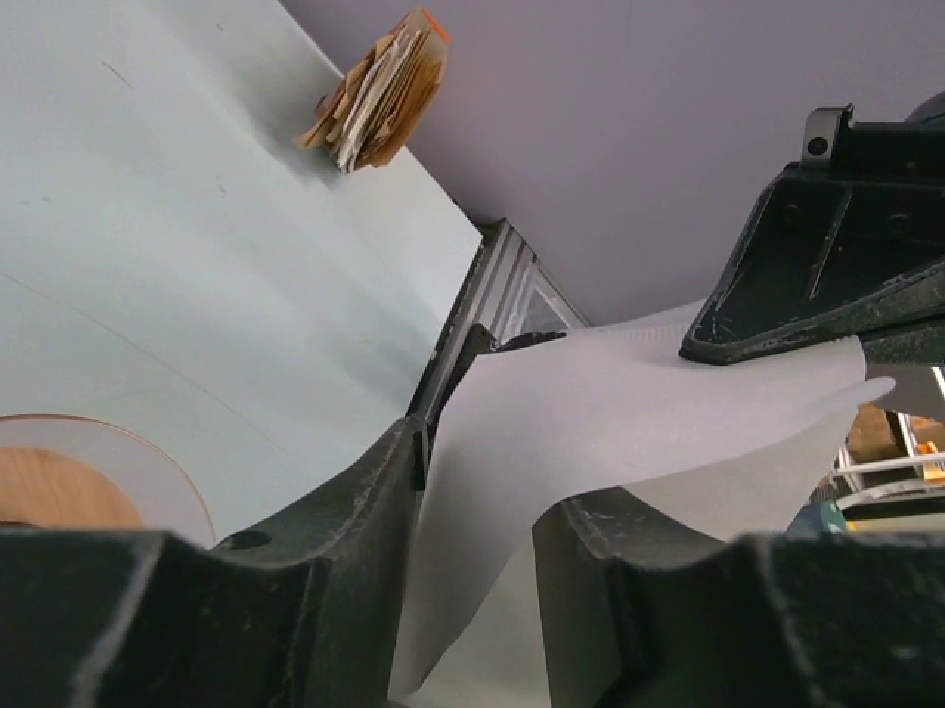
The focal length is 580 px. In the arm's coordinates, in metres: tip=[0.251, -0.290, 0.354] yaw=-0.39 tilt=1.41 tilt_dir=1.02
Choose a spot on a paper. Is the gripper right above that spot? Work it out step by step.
Paper: at (651, 409)
Spot straight below the gripper: (83, 556)
Offset right in the picture ≈ 0.034 m
Offset up in the picture ≈ 0.005 m
Picture right, in the arm's axes = (cos(yaw), sin(yaw)) = (cos(-0.39), sin(-0.39)) = (0.925, -0.380)
Picture up, in the arm's axes = (-sin(yaw), cos(yaw)) = (0.380, 0.925)
Move = offset right · picture right + offset up · picture up = 0.034 · (0.925, -0.380) + 0.005 · (0.380, 0.925) = (0.033, -0.008) m
Goal = tip + move = (0.251, -0.290) + (0.033, -0.008) = (0.284, -0.298) m
Length of the move = √(0.033² + (-0.008)²) = 0.034 m
Lined up (within 0.02 m)? 0.034 ≥ 0.02, so no
